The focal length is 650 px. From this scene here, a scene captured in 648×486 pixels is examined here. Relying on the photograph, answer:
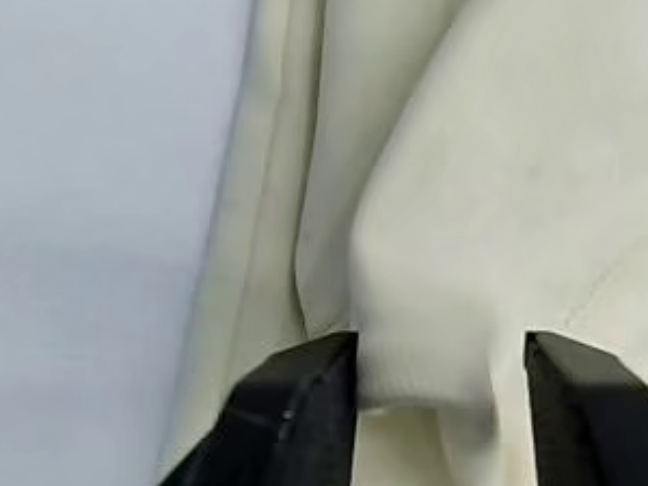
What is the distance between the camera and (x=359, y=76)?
13.0 cm

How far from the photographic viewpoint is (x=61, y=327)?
12.6cm

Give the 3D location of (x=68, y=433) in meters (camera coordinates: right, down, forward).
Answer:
(-0.043, 0.033, 0.120)

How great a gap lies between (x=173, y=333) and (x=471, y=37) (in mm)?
80

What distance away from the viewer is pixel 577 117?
129 mm

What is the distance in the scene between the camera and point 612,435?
0.061 meters

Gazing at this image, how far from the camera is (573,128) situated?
12.8 cm

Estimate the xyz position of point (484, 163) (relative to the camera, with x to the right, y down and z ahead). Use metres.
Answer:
(0.030, -0.015, 0.120)

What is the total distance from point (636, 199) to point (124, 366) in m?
0.105

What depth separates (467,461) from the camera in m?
0.103

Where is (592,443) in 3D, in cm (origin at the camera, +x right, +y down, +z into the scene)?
(2.7, 2.0, 6.1)

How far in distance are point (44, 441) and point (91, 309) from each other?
0.078ft

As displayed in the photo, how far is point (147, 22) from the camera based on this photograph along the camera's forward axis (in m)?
0.147

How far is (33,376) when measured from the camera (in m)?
0.123

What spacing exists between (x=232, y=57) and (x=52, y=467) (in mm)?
85

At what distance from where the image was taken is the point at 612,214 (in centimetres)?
12.6

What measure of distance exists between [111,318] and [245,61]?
0.058 m
